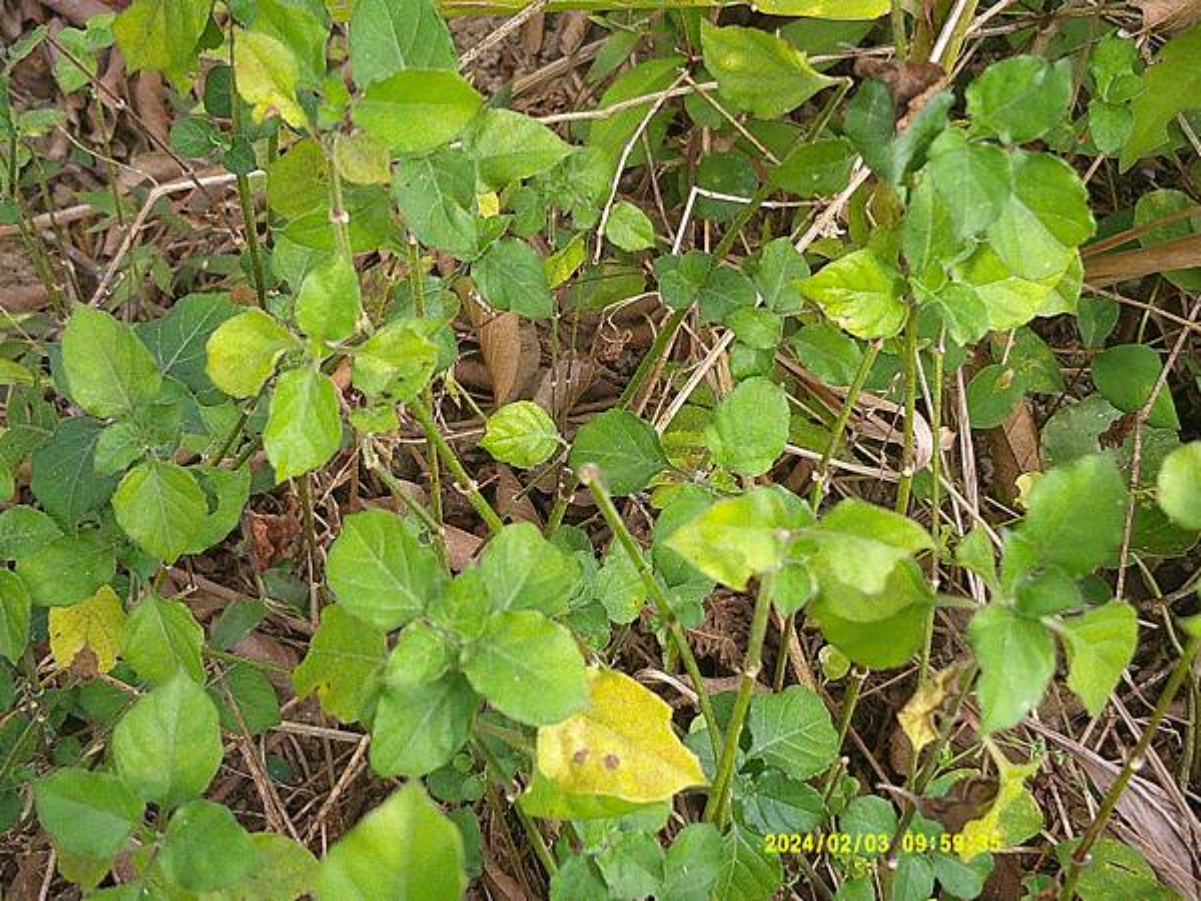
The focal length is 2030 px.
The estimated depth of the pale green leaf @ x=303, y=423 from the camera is 87.5 centimeters.
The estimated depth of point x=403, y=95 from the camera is 87.6 centimeters.
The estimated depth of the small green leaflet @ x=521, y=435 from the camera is 108.5 centimeters.
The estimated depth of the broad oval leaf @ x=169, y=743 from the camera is 88.4 centimeters.
